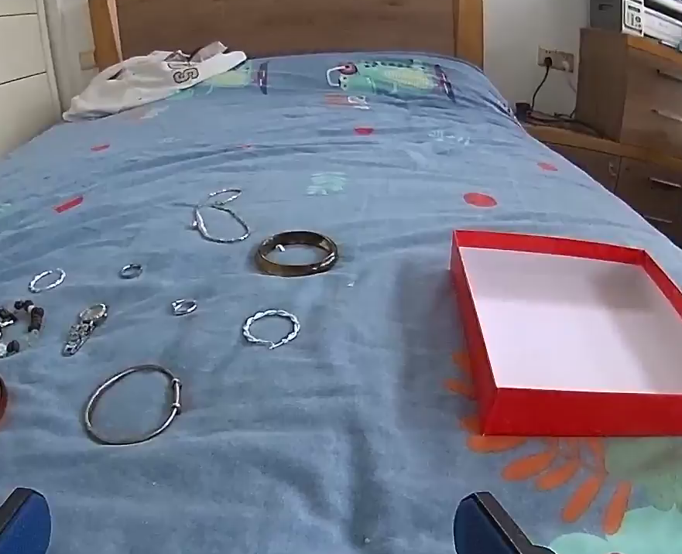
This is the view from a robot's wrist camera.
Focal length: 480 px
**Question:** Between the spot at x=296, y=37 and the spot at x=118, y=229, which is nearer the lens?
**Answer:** The spot at x=118, y=229.

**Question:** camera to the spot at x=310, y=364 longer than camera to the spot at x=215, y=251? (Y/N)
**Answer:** N.

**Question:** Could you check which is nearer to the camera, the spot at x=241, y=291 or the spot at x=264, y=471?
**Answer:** The spot at x=264, y=471.

